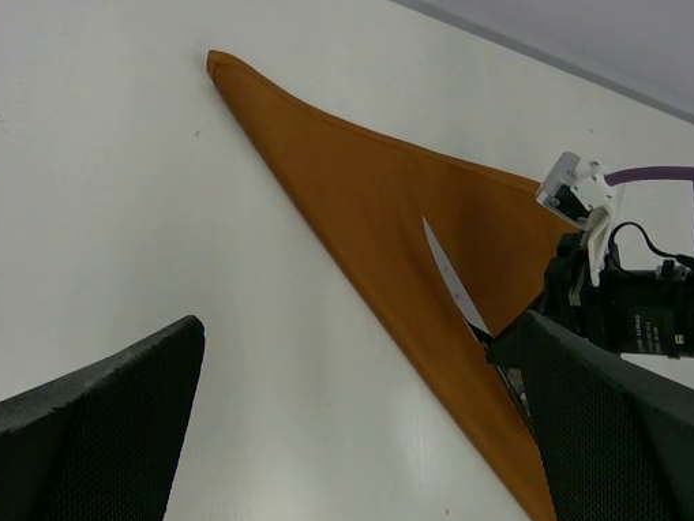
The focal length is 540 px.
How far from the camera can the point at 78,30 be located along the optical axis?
1.292 feet

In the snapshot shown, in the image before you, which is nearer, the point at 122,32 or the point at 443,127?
the point at 122,32

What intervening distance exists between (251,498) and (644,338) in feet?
0.911

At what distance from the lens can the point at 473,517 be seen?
43.9 centimetres

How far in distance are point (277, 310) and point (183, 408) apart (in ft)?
0.897

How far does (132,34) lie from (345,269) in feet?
0.810

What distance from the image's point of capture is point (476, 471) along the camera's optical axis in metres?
0.453

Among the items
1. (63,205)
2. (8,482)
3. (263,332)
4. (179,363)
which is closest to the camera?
(8,482)

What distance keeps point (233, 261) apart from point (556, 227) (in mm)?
365

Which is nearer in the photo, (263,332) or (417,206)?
(263,332)

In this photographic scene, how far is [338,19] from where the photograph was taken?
515 millimetres

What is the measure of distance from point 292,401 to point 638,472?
33.0cm

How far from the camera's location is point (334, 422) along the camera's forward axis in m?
0.405

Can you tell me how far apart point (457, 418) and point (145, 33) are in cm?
40.2

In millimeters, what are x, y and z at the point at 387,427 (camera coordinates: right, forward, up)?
(32, 425, -132)

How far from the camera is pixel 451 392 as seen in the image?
1.498 feet

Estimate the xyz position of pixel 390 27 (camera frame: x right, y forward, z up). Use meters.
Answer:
(0.045, 0.545, 0.239)

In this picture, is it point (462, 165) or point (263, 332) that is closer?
point (263, 332)

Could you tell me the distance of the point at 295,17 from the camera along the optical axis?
1.611 feet

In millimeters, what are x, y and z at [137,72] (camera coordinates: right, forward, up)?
(-159, 406, 142)

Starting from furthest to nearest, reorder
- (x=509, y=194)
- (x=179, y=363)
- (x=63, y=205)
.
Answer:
(x=509, y=194), (x=63, y=205), (x=179, y=363)

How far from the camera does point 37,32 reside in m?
0.380

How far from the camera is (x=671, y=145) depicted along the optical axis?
0.753 metres
